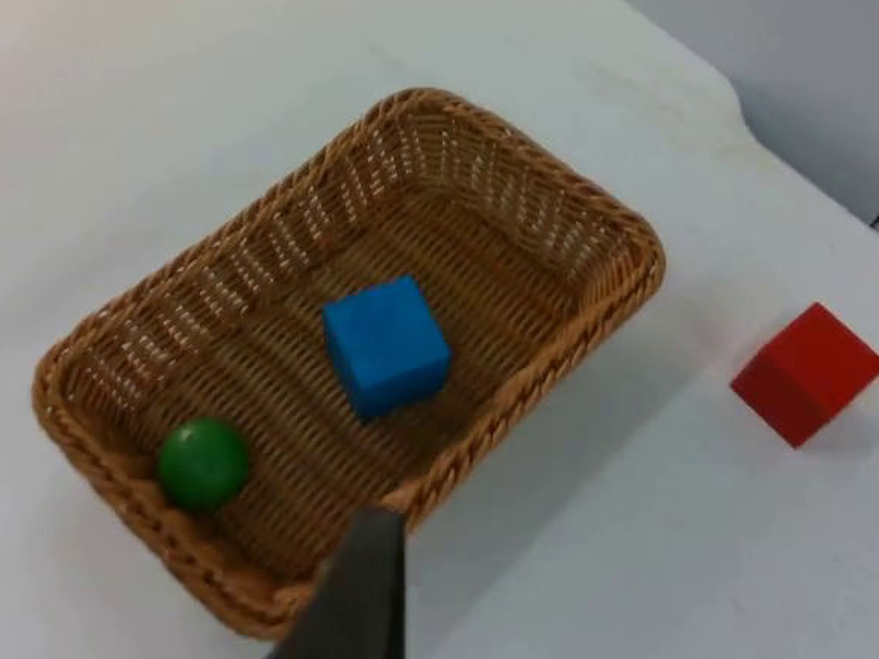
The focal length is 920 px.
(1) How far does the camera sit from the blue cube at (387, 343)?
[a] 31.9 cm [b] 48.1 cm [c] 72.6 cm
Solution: b
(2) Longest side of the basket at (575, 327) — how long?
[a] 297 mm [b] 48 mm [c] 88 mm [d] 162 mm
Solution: a
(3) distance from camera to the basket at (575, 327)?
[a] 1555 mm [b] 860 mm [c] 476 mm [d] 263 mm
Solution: c
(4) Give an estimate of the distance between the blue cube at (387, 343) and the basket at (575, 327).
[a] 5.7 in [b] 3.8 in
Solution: b
